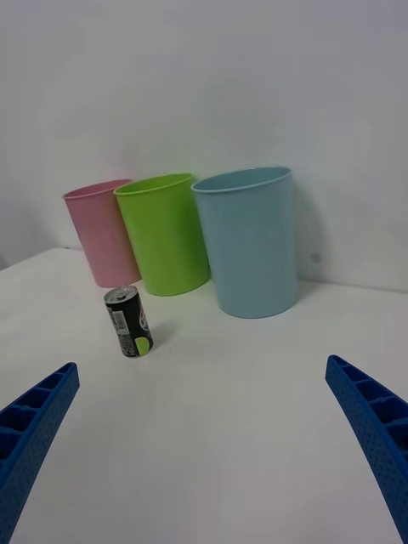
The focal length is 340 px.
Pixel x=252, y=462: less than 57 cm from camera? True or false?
true

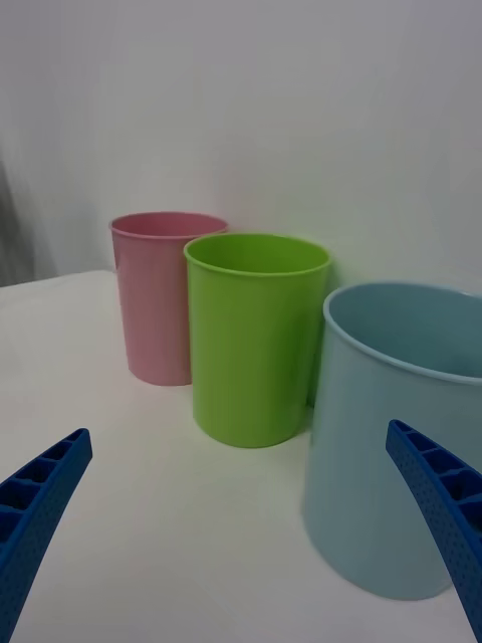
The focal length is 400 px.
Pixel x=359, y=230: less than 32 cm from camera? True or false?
false

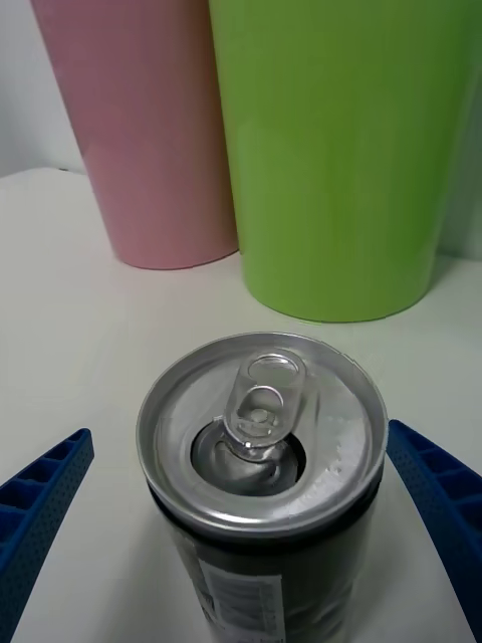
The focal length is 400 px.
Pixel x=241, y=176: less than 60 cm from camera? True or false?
true

